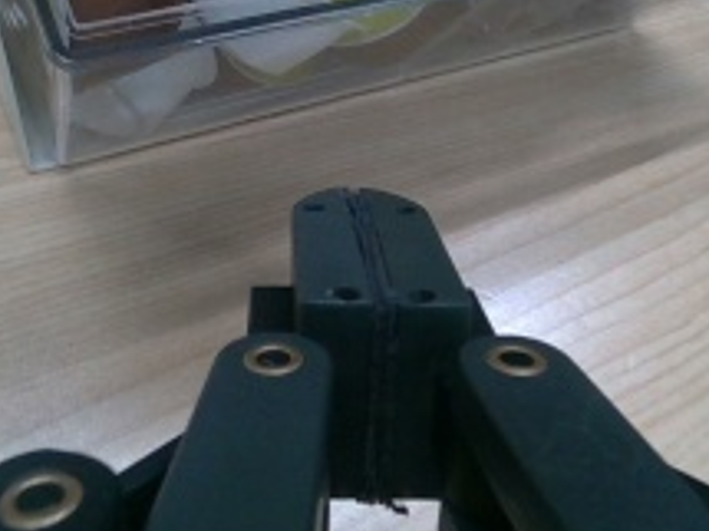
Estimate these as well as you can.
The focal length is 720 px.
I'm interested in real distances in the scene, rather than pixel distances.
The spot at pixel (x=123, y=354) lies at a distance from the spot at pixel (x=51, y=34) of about 9cm.
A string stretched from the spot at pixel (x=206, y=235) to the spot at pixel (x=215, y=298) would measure 2cm.
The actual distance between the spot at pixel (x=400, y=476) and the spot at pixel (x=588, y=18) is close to 23cm.
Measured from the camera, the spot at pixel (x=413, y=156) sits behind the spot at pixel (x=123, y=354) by 6cm.
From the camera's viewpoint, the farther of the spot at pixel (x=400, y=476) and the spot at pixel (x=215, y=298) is the spot at pixel (x=215, y=298).
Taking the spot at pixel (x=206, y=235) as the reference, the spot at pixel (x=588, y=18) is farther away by 6cm.
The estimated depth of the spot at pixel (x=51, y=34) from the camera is 13cm.
